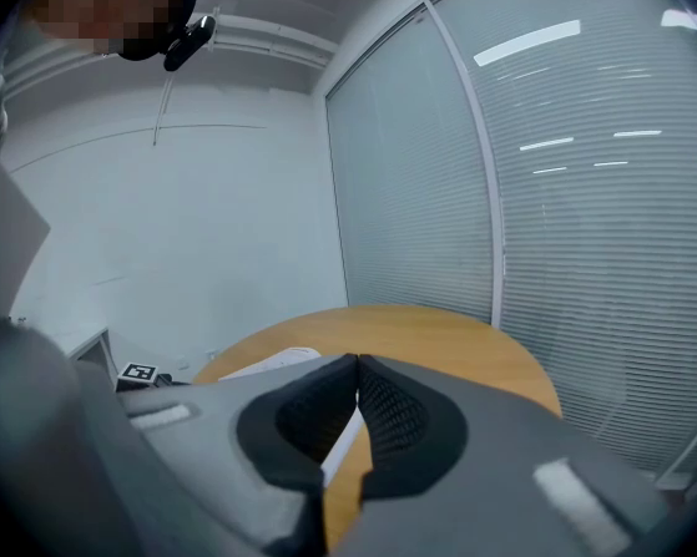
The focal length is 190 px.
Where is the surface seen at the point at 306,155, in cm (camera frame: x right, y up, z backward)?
(-39.7, 111.0, -148.7)

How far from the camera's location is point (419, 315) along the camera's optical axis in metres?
0.76

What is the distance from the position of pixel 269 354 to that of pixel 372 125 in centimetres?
130.1

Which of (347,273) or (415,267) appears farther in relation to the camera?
(347,273)

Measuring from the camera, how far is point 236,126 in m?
1.16

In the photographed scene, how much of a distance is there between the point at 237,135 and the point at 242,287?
1.24 m

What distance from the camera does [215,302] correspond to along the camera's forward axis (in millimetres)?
1236

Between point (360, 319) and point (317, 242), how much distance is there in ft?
3.22

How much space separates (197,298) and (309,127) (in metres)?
1.76

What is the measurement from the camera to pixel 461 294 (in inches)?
29.37

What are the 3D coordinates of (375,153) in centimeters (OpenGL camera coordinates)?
(15.7, 73.8, -97.1)

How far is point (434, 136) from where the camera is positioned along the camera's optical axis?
2.173 feet

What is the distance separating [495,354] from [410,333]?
0.919ft

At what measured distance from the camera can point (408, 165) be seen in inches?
32.18

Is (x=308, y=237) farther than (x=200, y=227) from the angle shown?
Yes

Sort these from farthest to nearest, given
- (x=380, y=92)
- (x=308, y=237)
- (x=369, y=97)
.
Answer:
1. (x=308, y=237)
2. (x=369, y=97)
3. (x=380, y=92)

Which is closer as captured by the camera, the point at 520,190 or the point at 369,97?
the point at 520,190

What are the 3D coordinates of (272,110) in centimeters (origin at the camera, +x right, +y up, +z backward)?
(-72.0, 151.3, -128.2)

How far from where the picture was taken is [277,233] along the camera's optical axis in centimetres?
143.0

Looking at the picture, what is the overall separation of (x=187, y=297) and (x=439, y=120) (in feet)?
6.04

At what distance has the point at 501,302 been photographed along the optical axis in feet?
1.95

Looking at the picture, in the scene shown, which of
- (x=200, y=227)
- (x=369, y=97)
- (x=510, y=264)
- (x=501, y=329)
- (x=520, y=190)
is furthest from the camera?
(x=200, y=227)

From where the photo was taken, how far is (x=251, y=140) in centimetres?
124.1
